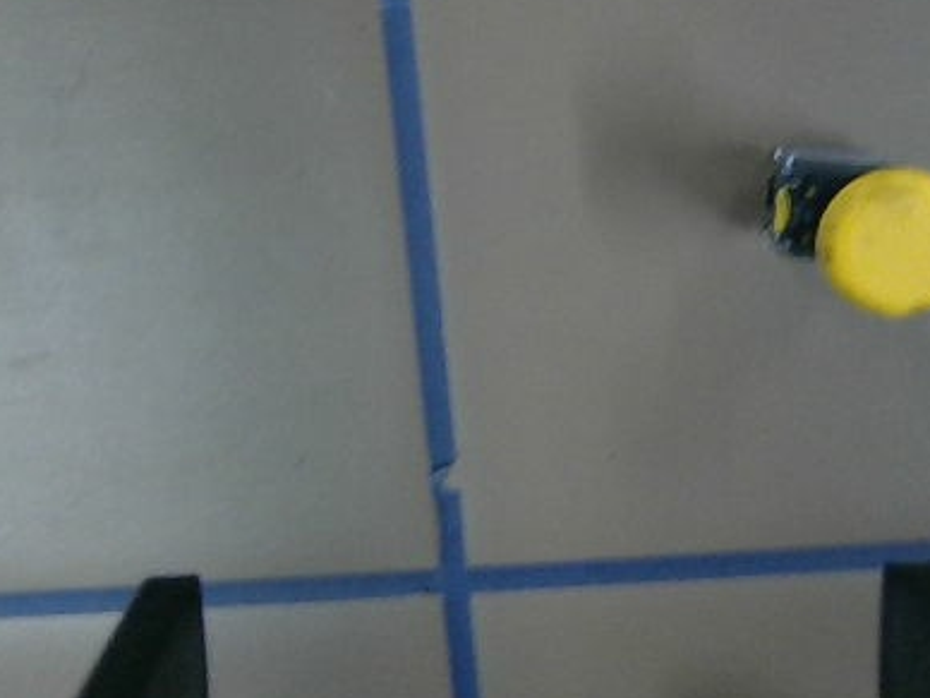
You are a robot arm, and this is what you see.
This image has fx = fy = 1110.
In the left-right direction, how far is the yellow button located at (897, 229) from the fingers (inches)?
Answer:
Right by 3.9 in.
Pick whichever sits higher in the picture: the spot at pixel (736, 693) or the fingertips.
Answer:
The fingertips.
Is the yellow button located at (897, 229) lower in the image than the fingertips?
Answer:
No.
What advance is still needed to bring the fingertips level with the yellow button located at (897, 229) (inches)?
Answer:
4.9 in.
